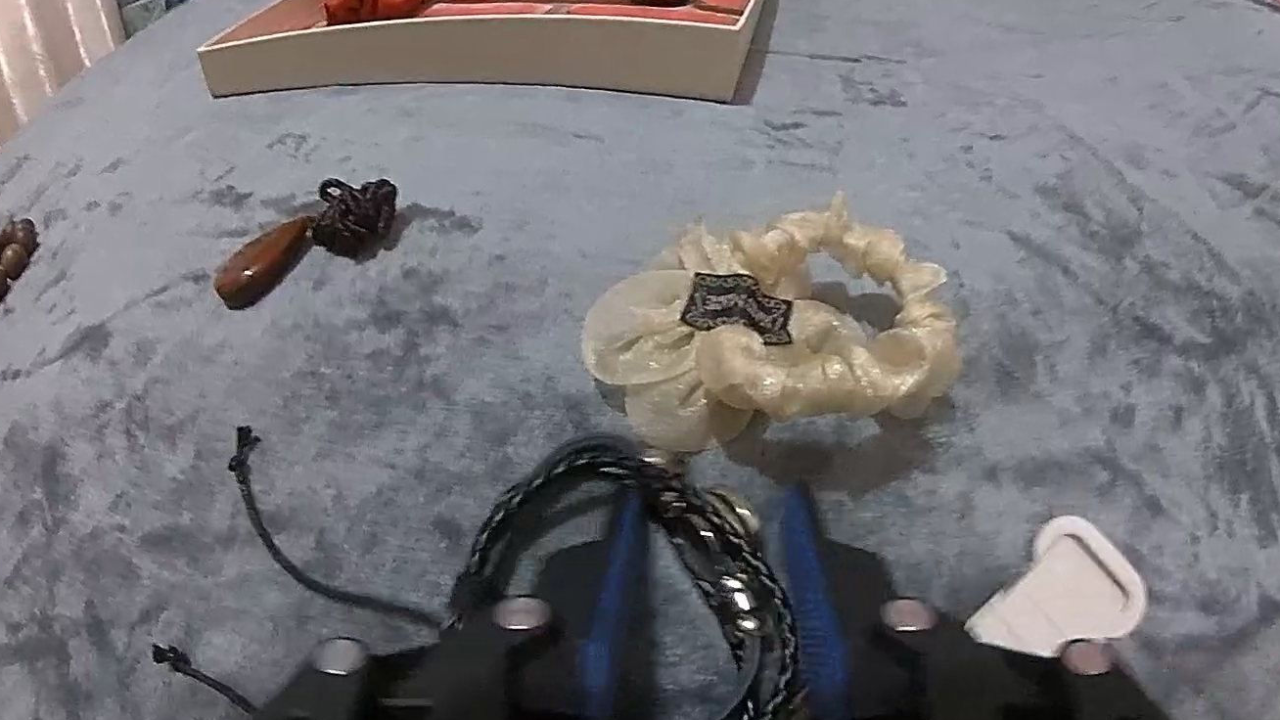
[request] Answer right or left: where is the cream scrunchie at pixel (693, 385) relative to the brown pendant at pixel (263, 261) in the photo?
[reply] Right
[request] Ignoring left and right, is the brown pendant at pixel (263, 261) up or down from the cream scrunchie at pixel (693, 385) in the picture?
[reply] Up
